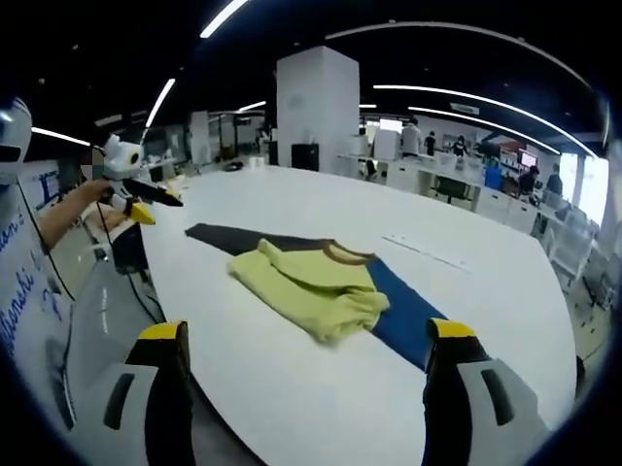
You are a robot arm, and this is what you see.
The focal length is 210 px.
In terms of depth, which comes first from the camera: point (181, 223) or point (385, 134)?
Point (181, 223).
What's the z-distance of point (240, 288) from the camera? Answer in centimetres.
39.2cm.
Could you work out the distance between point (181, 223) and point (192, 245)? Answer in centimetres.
20.9cm.
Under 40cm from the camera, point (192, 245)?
No.
